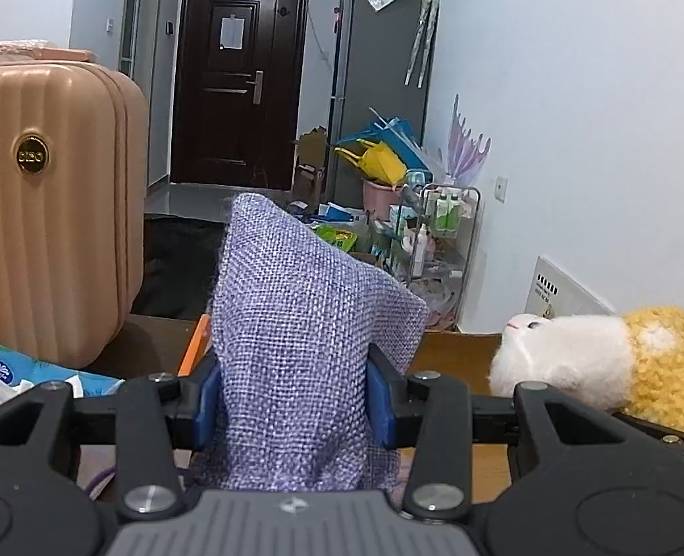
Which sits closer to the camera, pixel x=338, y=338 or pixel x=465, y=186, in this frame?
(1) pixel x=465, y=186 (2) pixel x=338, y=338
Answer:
2
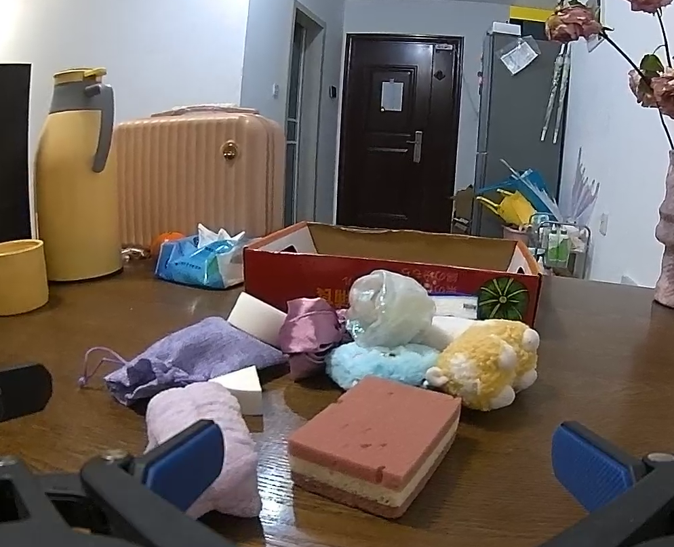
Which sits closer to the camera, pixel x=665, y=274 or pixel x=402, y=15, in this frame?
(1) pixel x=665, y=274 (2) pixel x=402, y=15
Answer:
1
